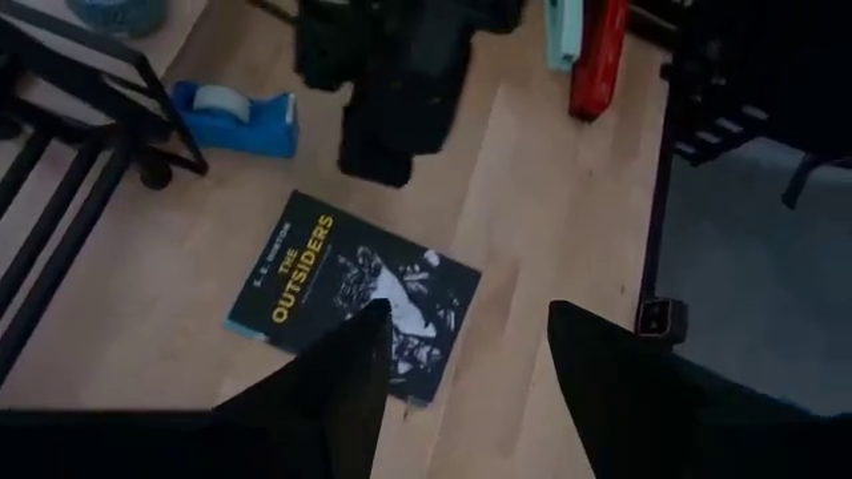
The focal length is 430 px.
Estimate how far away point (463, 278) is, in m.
0.448
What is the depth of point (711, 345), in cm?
136.3
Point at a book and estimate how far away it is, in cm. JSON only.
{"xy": [336, 264], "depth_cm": 42.9}
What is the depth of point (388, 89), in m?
0.250
